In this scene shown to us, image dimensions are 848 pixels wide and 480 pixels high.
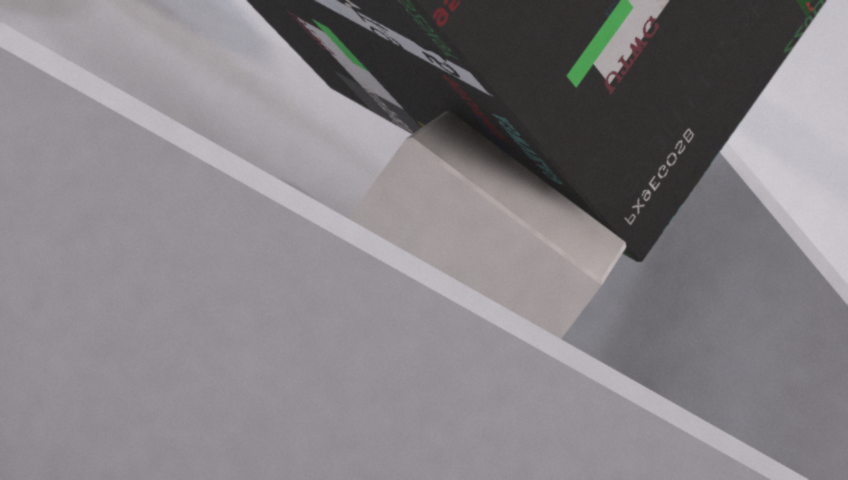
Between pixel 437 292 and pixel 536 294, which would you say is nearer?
pixel 437 292

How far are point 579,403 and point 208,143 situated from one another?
7.9 cm

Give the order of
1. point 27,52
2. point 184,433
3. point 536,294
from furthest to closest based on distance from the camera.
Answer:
point 536,294 → point 184,433 → point 27,52

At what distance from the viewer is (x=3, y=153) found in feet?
1.438

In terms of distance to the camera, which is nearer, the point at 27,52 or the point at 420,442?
the point at 27,52

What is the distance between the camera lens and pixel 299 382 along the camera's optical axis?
1.538ft

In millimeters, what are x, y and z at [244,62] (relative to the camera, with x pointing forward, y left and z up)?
(859, 54, 53)

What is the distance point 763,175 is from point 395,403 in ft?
2.866

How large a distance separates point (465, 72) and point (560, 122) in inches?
1.39

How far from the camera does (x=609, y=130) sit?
680mm

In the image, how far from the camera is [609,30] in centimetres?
66.3

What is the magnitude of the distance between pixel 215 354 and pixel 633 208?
25.5 cm

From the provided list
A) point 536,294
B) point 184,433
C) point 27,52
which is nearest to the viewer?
point 27,52

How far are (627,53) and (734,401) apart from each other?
102 millimetres

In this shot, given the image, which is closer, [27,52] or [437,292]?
[27,52]

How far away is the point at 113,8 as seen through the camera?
2.674 feet

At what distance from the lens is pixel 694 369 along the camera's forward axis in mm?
742

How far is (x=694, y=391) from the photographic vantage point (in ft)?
2.421

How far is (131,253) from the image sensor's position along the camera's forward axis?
451mm

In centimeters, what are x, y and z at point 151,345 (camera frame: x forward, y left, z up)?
(45.9, 4.4, -1.7)

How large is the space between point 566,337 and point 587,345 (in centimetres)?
1.2

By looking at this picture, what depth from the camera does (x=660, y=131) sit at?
2.283 ft

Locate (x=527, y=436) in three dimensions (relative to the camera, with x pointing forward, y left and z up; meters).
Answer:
(0.485, -0.017, -0.033)
